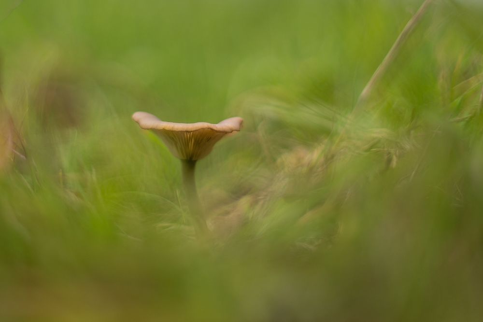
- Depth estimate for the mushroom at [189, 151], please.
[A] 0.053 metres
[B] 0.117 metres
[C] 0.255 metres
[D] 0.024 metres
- C
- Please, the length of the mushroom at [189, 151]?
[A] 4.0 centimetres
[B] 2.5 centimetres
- A
